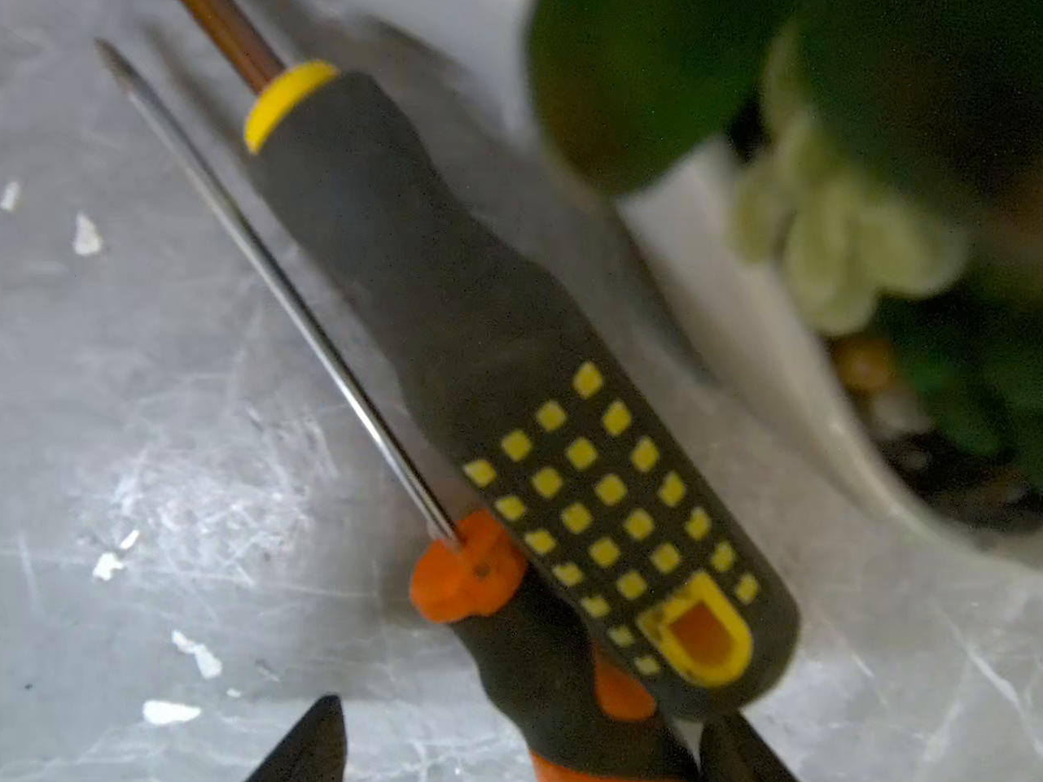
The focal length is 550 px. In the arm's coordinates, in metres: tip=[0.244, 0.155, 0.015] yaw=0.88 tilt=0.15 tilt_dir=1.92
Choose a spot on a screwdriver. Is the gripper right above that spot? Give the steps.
Screwdriver: pixel (615, 766)
Going straight down, the gripper lands at: (505, 721)
Gap right in the picture ≈ 0.017 m
Gap up in the picture ≈ 0.002 m
Picture right, in the arm's axes = (cos(yaw), sin(yaw)) = (cos(0.88), sin(0.88)) = (0.637, 0.771)
Picture up, in the arm's axes = (-sin(yaw), cos(yaw)) = (-0.771, 0.637)
Move = gap right · picture right + gap up · picture up = 0.017 · (0.637, 0.771) + 0.002 · (-0.771, 0.637) = (0.009, 0.014) m
New position = tip + move = (0.244, 0.155) + (0.009, 0.014) = (0.253, 0.169) m
Length of the move = √(0.009² + 0.014²) = 0.017 m
Lined up (within 0.02 m)? 0.017 < 0.02, so yes
